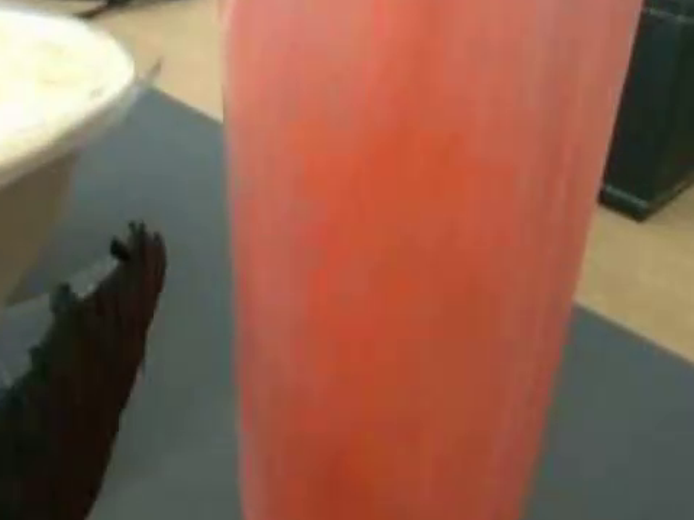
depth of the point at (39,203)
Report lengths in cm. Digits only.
22.0
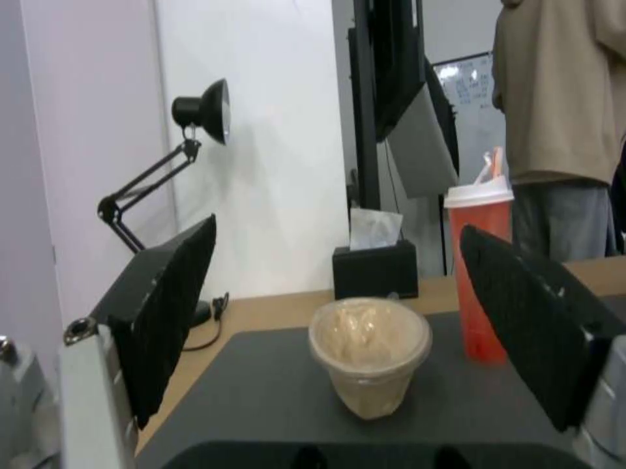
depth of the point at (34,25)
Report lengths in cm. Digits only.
97.4
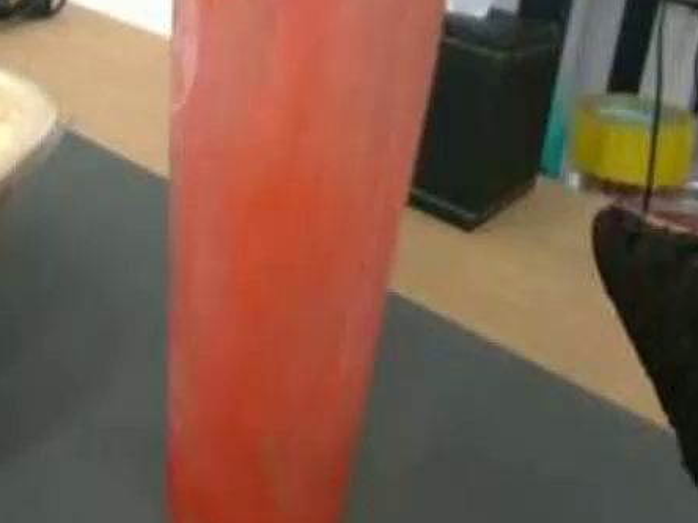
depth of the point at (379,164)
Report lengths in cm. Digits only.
19.1
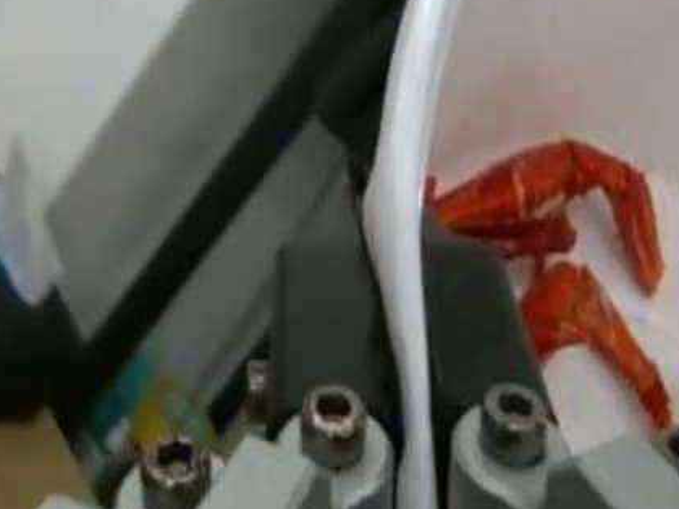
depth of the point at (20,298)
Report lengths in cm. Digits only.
76.0
